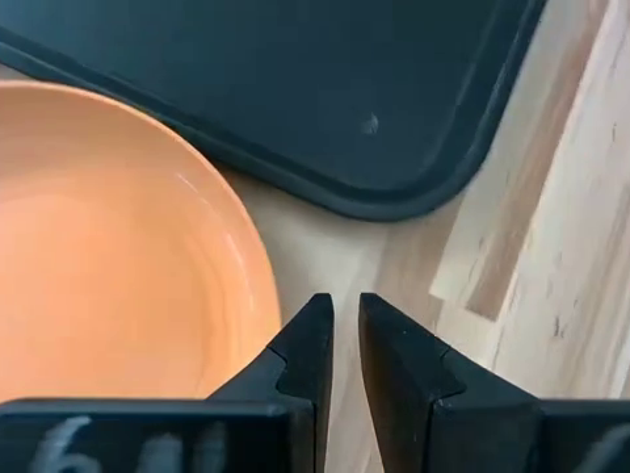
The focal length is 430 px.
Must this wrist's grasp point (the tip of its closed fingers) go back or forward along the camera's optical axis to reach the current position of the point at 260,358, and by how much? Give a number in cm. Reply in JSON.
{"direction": "back", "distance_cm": 3.9}

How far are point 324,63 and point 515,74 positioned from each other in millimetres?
109

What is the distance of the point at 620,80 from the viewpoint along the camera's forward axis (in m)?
0.271

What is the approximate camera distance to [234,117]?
24.0cm

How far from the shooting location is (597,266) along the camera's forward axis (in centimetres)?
25.8

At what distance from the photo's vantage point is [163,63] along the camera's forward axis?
239 mm

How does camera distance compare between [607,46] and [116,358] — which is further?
[607,46]

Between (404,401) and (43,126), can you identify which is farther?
(43,126)

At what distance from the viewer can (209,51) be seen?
0.242 meters

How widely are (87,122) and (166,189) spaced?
50 mm

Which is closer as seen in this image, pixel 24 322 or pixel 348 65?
pixel 24 322

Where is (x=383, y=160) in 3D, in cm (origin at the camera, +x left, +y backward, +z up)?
(-4.0, -24.7, 4.4)

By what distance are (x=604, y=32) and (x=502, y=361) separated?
22.0 cm

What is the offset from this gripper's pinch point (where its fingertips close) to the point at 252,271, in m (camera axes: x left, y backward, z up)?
(0.041, -0.106, 0.002)

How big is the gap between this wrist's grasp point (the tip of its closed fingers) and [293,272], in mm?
129

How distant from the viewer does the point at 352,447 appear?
0.759ft

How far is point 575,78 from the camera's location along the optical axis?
0.879 ft

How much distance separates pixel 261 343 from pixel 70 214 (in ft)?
0.407

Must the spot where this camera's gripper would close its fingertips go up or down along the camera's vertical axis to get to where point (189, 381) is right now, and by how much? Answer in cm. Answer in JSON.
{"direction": "down", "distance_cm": 5.7}

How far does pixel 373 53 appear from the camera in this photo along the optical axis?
25.3 centimetres

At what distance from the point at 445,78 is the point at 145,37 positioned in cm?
17.6

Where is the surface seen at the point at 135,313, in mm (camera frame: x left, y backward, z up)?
(96, -225, -41)

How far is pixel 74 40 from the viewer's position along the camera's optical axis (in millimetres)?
234

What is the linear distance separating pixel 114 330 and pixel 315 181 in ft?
0.438

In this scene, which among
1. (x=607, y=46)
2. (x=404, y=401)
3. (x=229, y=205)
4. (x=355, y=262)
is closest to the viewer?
(x=404, y=401)

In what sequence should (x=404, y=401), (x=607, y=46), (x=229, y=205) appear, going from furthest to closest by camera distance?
(x=607, y=46) → (x=229, y=205) → (x=404, y=401)

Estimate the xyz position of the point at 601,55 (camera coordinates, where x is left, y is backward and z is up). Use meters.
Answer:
(-0.183, -0.271, 0.115)
